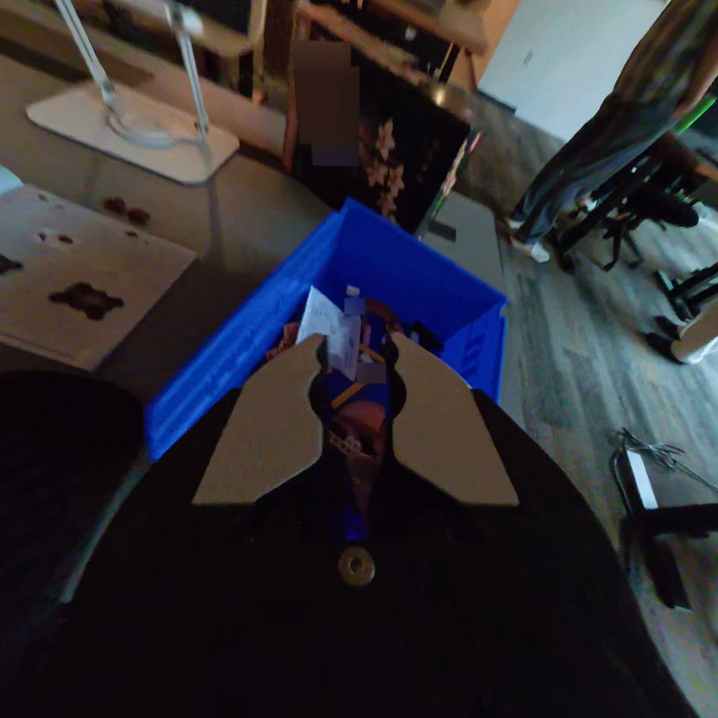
### How do pixel (420, 172) and pixel (475, 363) compare, which is closer to the camera? Answer in a sentence.
Pixel (475, 363) is closest.

### How do pixel (33, 418) and pixel (129, 128) compare, which is closer to the camera? Answer in a sentence.
Pixel (33, 418) is closest.

### How do pixel (576, 167) and pixel (608, 532) compare, which is closer to the camera? Answer in a sentence.
Pixel (608, 532) is closest.

### Less than 9 inches from the camera: is that where pixel (369, 282) is?
no

### How distant is pixel (33, 418) from pixel (129, 128)? Answer in a sentence.
I get 16.8 inches.

### Estimate the real-world distance between pixel (576, 167) and pixel (475, 363). Tell me briefly.
Somewhere around 81.5 inches.

### Measure pixel (608, 532) to pixel (420, 172), straight line. Tell me briefly.
Best guess: 57.3 inches.

